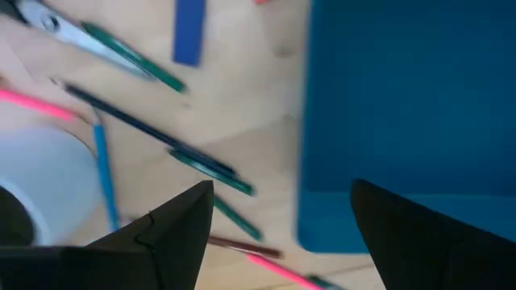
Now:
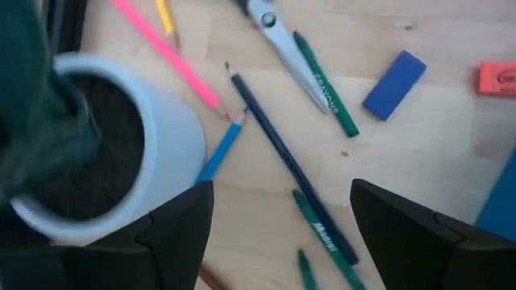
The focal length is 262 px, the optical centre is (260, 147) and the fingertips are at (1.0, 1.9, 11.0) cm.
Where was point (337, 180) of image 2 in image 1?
[194, 126]
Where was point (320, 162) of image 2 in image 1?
[173, 118]
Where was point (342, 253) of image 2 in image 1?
[222, 174]
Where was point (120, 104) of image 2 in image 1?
out of view
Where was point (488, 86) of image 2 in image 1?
out of view
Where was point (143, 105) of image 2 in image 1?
out of view
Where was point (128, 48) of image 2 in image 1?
out of view
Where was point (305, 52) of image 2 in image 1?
[100, 37]
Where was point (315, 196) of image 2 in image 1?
[185, 143]
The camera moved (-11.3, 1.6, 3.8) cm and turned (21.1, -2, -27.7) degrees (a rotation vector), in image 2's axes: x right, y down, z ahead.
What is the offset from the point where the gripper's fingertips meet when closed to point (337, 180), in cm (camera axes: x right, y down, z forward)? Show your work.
Match in image 1: (194, 126)
Lens distortion: small
Corrected for the turn = (194, 126) rotated by (-21.1, 2, 27.7) degrees = (197, 193)
Parallax in x = 197 − 337 = -140 px
Pixels from centre = 197 − 260 = -63 px
Depth = (focal length × move right − pixels from centre × move ahead) ÷ parallax = (262 × (-11.3) − (-63) × 3.8) ÷ (-140) = (-2960.6 − (-239.4)) ÷ (-140) = -2721.2 ÷ (-140) = 19.4 cm
Right of the camera = (x − centre x) × depth ÷ focal length = (337 − 260) × 19.4 ÷ 262 = 5.7 cm
Down from the camera = (y − centre y) × depth ÷ focal length = (180 − 147) × 19.4 ÷ 262 = 2.4 cm
Offset = (right, down, depth) − fingertips = (5.7, 2.4, 19.4) − (1.0, 1.9, 11.0) = (4.7, 0.5, 8.4) cm
Between the fingers? no
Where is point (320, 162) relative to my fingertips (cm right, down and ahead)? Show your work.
Match in image 1: (173, 118)
Lens distortion: small
Corrected for the turn = (173, 118) rotated by (-21.1, 2, 27.7) degrees = (183, 177)
Parallax in x = 183 − 320 = -137 px
Pixels from centre = 183 − 260 = -77 px
Depth = (focal length × move right − pixels from centre × move ahead) ÷ parallax = (262 × (-11.3) − (-77) × 3.8) ÷ (-137) = (-2960.6 − (-292.6)) ÷ (-137) = -2668 ÷ (-137) = 19.5 cm
Right of the camera = (x − centre x) × depth ÷ focal length = (320 − 260) × 19.5 ÷ 262 = 4.5 cm
Down from the camera = (y − centre y) × depth ÷ focal length = (162 − 147) × 19.5 ÷ 262 = 1.1 cm
Offset = (right, down, depth) − fingertips = (4.5, 1.1, 19.5) − (1.0, 1.9, 11.0) = (3.5, -0.8, 8.5) cm
Between the fingers? no
